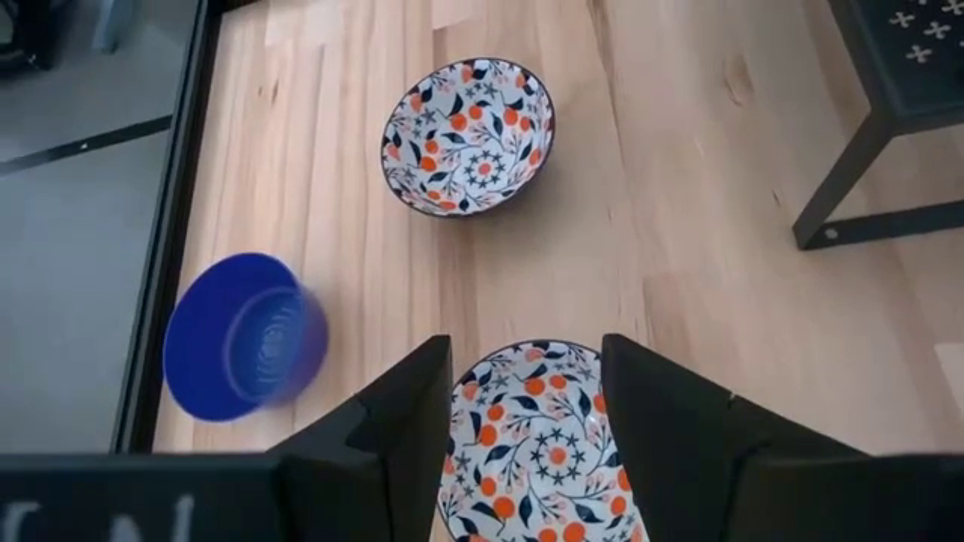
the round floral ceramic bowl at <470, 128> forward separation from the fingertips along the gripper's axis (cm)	28.5
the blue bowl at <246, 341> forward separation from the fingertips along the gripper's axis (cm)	24.8
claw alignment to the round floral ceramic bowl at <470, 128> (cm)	2.3 to the left and 3.4 up
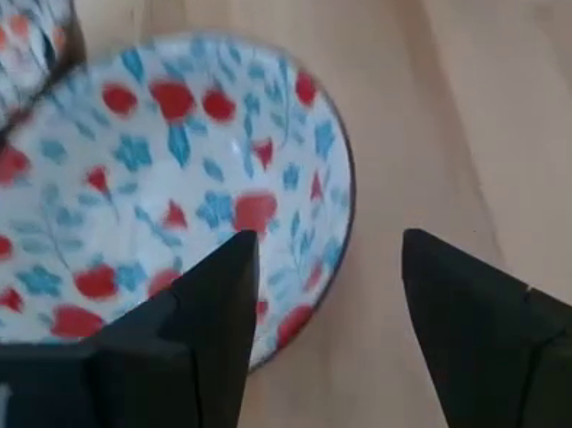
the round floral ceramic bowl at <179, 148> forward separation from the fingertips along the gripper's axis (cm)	8.5
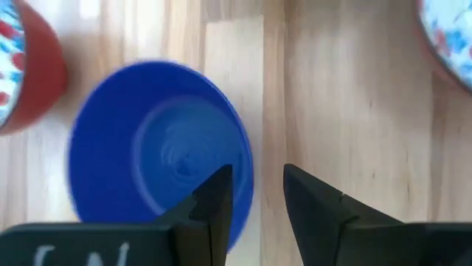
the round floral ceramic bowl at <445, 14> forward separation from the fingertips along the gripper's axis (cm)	3.2
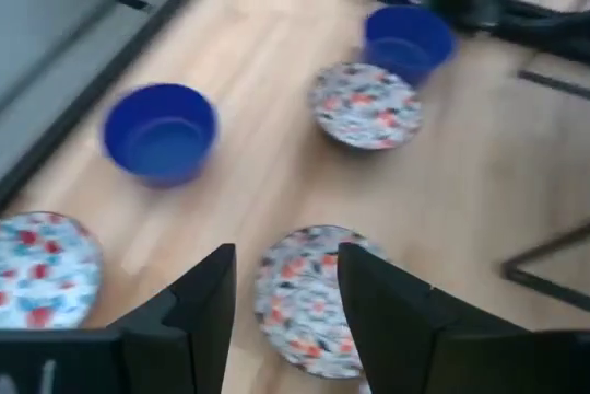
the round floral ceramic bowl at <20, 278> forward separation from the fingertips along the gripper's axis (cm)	17.4
